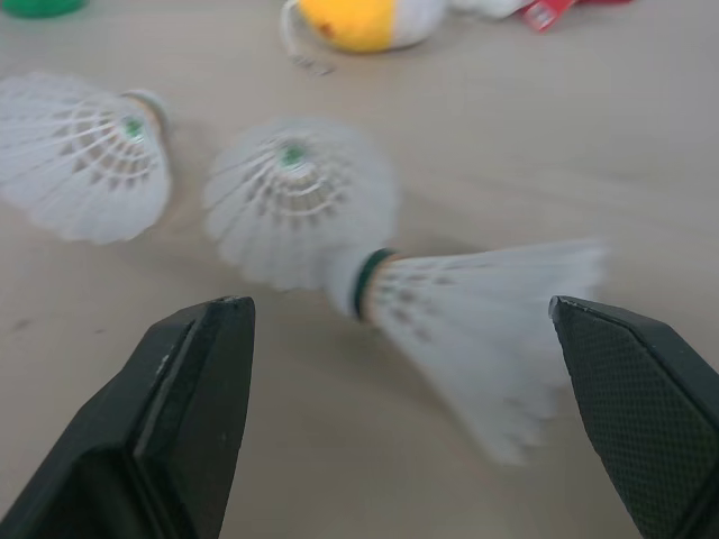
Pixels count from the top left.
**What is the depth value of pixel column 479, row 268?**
11.8 centimeters

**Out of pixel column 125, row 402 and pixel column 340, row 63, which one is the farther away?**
Pixel column 340, row 63

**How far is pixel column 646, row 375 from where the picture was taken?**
6.8 centimeters

